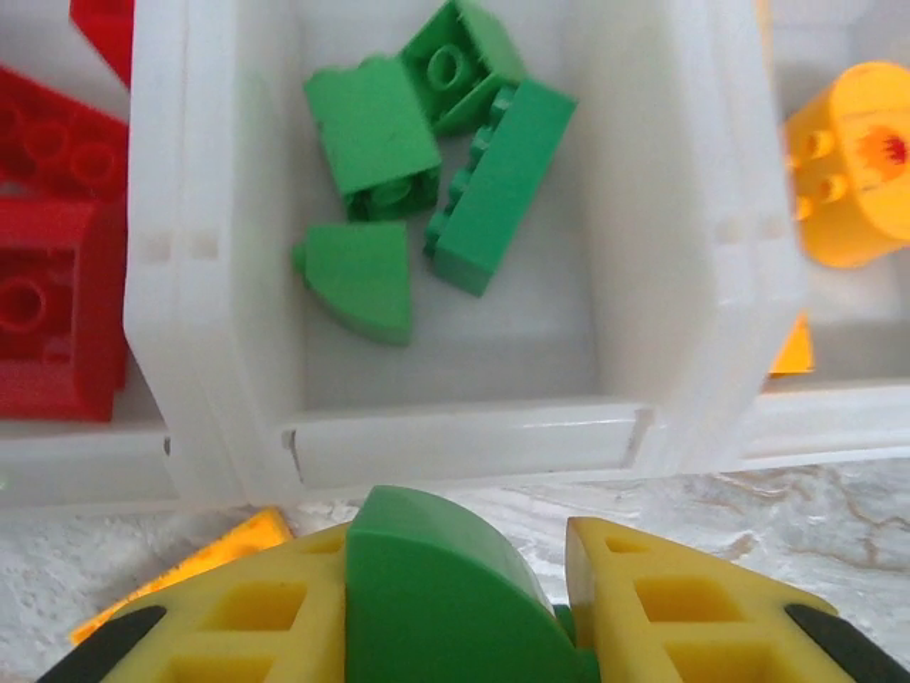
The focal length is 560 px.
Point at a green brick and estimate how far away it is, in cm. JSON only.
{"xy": [380, 148], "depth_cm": 16.5}
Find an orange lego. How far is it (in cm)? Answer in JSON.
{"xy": [848, 141], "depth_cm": 18.0}
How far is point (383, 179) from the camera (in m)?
0.163
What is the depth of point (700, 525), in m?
0.189
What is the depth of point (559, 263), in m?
0.198
